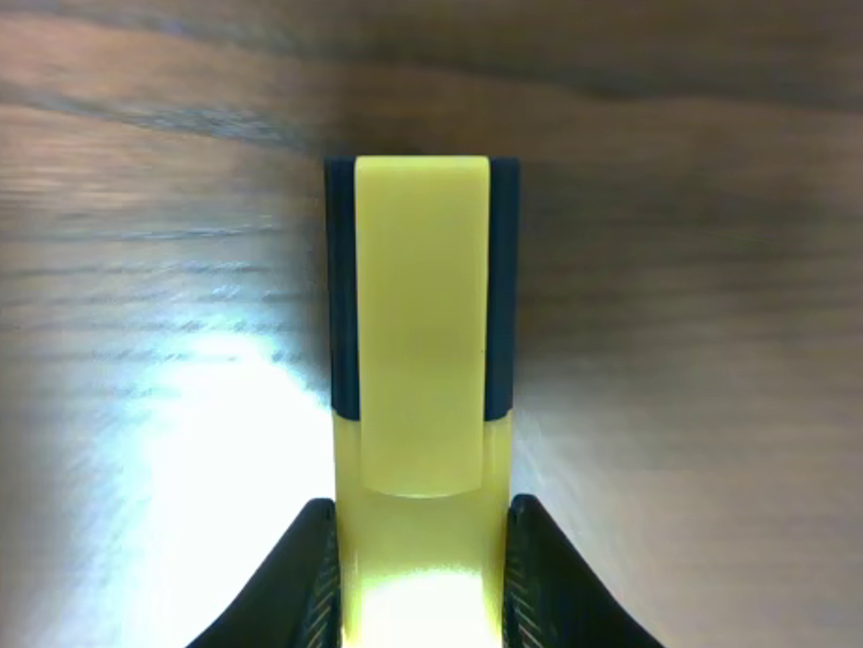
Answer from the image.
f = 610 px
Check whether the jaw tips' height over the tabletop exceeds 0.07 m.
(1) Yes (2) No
2
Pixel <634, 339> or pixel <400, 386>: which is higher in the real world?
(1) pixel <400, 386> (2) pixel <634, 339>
1
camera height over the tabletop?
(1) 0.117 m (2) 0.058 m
1
